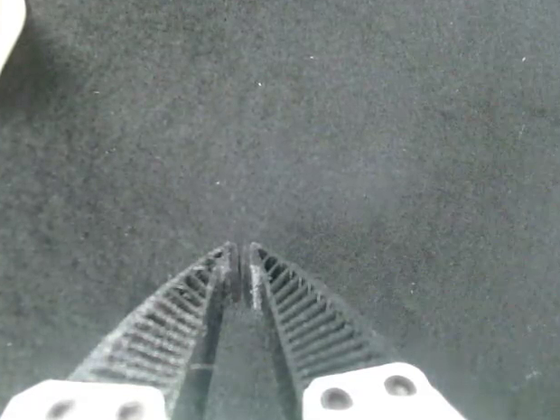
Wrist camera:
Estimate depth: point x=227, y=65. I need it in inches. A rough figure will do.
around 6 inches

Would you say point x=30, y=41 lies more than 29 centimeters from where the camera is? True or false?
false

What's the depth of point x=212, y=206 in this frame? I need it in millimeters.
around 157 millimeters

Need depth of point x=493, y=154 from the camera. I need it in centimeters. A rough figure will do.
around 18 centimeters

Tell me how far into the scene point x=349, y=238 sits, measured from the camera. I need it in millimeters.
around 168 millimeters

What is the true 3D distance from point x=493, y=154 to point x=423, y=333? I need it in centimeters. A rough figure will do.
around 8 centimeters

